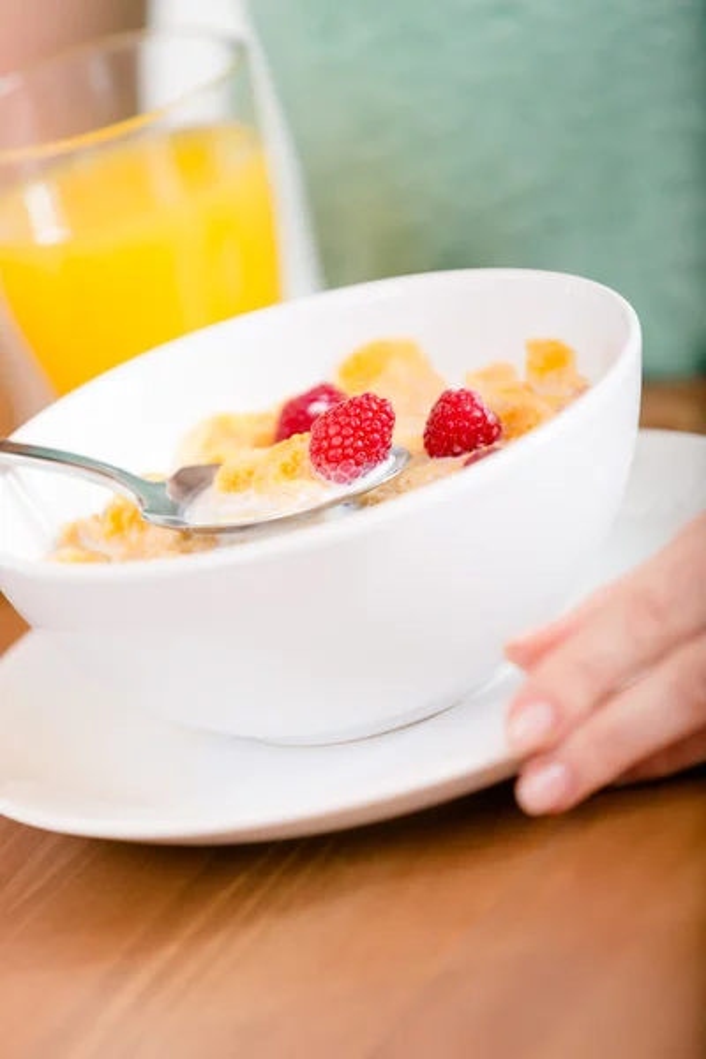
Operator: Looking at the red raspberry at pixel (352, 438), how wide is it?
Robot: 21 mm.
